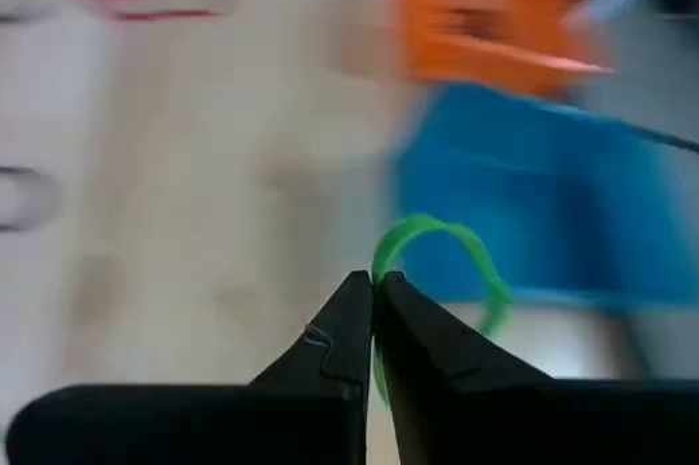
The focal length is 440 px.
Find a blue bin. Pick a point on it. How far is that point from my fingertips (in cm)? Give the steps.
Where the fingertips would meet: at (382, 294), depth ≈ 10.9 cm
Blue bin: at (527, 170), depth ≈ 34.3 cm
Ahead = object depth - fingertip depth = 34.3 - 10.9 = 23.4 cm
Right of the fingertips ≈ 13.8 cm
Down from the fingertips ≈ -5.8 cm
Straight-line distance = √(ahead² + right² + down²) = √(23.4² + 13.8² + (-5.8)²) = 27.8 cm
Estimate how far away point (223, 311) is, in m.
0.224
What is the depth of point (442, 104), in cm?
26.9
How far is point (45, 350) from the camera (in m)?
0.189
